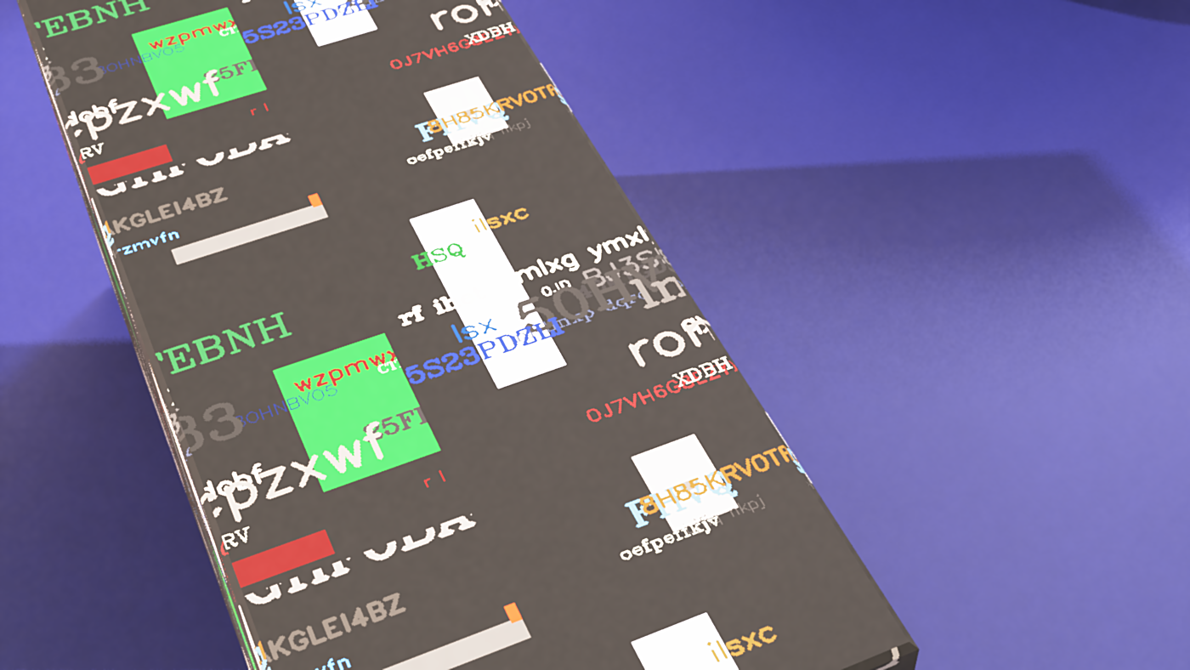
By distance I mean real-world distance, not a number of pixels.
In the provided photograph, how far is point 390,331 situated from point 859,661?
0.07m

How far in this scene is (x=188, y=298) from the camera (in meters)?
0.21

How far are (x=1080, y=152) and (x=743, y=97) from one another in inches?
2.67

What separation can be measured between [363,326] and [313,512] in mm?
27

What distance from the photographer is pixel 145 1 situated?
0.25m

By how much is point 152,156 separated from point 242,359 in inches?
1.48

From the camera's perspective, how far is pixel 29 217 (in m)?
0.35

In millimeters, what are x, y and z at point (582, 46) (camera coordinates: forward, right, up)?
(378, -3, 61)

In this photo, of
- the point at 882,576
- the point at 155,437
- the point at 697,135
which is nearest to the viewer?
the point at 882,576

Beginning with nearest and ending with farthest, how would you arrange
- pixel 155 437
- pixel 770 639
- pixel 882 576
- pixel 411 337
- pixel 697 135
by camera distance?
1. pixel 770 639
2. pixel 411 337
3. pixel 882 576
4. pixel 155 437
5. pixel 697 135

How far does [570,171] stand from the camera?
8.90 inches

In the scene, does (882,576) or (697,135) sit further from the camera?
(697,135)

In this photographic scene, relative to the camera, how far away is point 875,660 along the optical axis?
179mm

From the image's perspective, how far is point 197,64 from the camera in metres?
0.24

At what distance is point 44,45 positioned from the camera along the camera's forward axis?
0.24 meters

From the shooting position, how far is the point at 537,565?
18.7 cm

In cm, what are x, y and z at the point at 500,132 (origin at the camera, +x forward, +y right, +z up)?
(23.1, -1.2, 2.6)

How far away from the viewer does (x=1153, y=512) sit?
11.68 inches

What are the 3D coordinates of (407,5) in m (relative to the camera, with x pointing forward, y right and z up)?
(0.248, -0.026, 0.046)

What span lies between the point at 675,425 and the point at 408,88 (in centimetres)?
6.6

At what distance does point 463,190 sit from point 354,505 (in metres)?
0.05

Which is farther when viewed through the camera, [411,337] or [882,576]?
[882,576]
